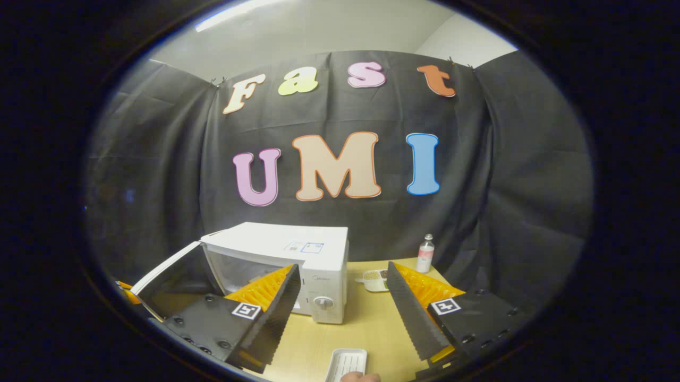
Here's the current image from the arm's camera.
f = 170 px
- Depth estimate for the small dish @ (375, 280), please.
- 54.7 cm
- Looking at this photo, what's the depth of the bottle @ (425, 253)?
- 55.1 cm
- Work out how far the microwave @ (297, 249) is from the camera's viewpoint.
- 37.2 cm
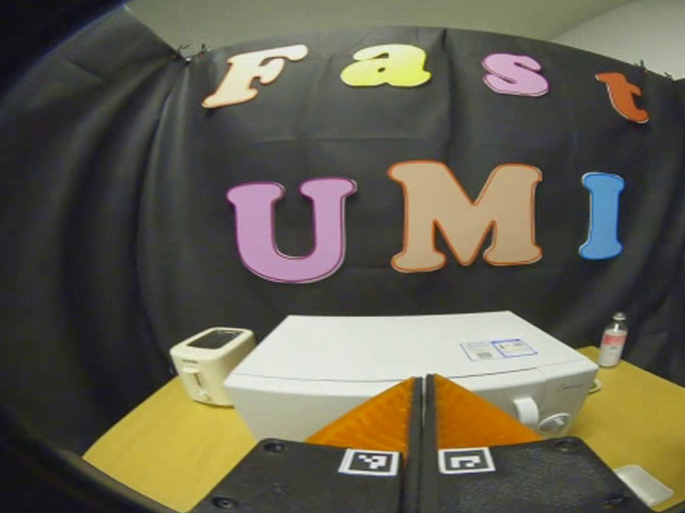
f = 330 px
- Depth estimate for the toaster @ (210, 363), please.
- 54.0 cm
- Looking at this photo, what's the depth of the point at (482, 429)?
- 8.5 cm
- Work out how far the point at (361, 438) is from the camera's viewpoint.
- 8.9 cm
